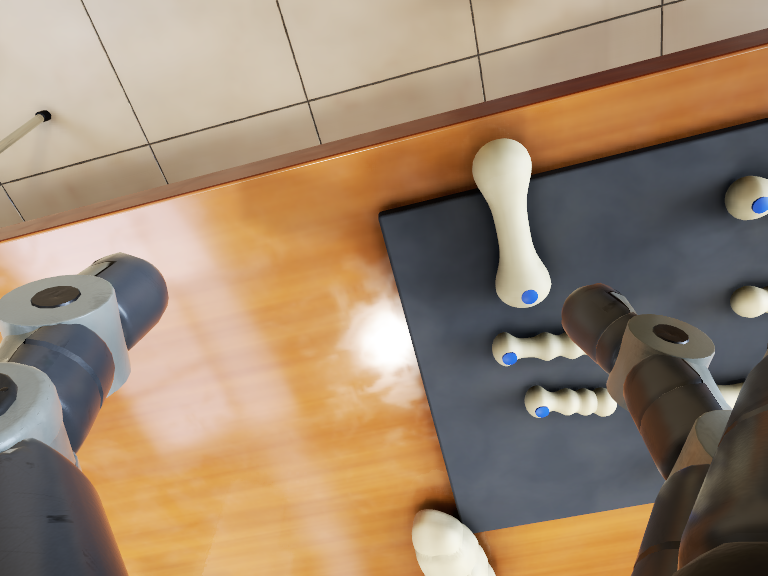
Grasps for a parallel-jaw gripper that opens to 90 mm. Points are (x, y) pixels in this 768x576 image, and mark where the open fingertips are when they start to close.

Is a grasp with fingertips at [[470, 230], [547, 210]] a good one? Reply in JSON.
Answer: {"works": true}

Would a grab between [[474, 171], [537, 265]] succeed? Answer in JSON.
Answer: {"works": false, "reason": "too_narrow"}

